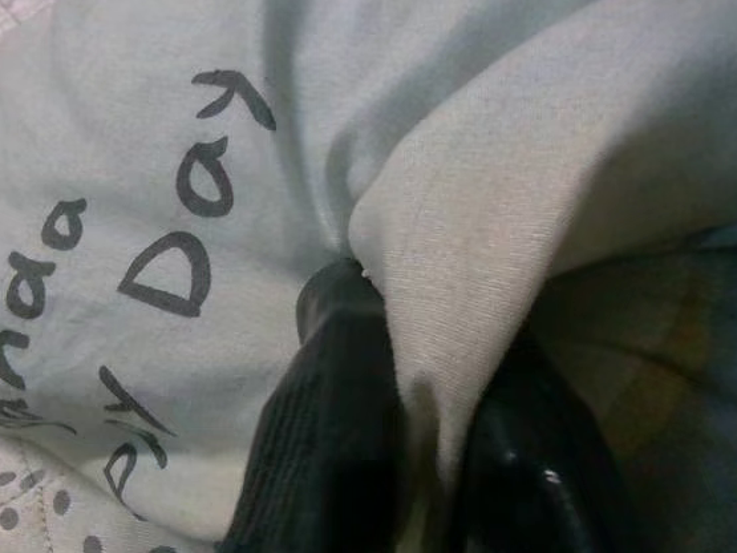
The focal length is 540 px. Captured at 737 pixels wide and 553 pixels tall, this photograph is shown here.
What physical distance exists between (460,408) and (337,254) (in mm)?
41

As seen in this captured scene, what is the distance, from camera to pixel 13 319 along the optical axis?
0.116 metres

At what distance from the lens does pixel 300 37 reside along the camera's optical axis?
0.096 metres

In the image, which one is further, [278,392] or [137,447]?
[137,447]

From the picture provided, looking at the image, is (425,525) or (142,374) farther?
(142,374)

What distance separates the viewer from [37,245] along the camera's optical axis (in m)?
0.113

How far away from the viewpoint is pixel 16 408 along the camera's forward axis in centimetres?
13.4

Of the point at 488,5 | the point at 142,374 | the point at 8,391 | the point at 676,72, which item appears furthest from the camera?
the point at 8,391

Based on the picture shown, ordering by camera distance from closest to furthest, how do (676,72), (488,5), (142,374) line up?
1. (676,72)
2. (488,5)
3. (142,374)

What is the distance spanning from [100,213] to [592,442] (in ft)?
0.318

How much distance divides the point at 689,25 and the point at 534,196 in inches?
1.09

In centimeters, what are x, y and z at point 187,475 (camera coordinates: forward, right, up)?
(11.2, -3.7, -4.1)

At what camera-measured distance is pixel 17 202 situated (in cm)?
11.7

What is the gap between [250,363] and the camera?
0.097m

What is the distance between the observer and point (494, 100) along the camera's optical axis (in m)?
0.070

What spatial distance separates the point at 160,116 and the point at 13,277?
49mm

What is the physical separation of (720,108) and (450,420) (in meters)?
0.047

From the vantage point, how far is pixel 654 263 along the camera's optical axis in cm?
8.8

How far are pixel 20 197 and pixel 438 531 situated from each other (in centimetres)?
11.0

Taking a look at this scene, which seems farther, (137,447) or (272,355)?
(137,447)

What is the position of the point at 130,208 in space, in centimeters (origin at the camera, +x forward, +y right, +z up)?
(10.4, -4.6, 1.3)

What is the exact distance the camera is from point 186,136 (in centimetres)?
10.1

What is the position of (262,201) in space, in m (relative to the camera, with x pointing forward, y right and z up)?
(0.096, -0.019, 0.013)
